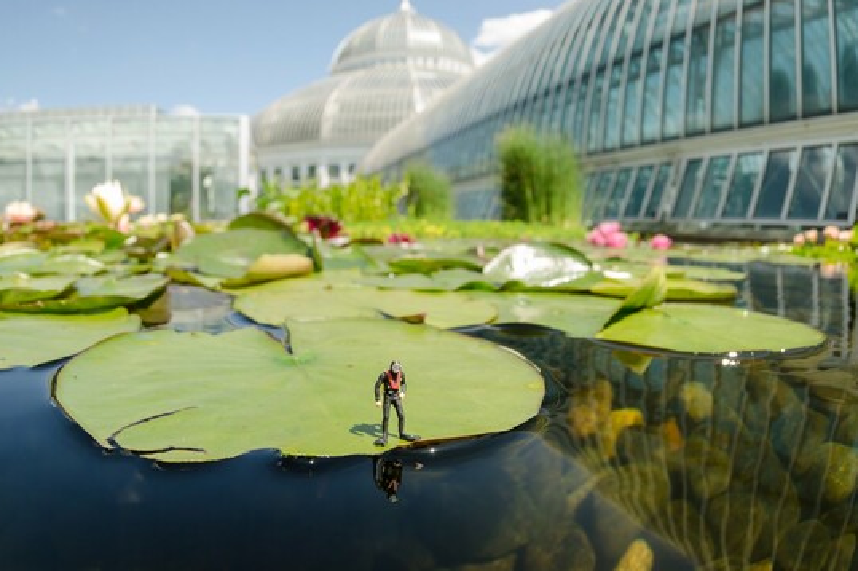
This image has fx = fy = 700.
[INFO] camera range to point (346, 456): 21.2cm
[INFO] measured depth of the tiny person figure @ (391, 397): 21.2cm
[INFO] the tiny person figure @ (391, 397) / point (294, 452) distance: 3.3cm
[INFO] Euclidean distance point (346, 456) to the large green lily pad @ (289, 391): 3.9cm
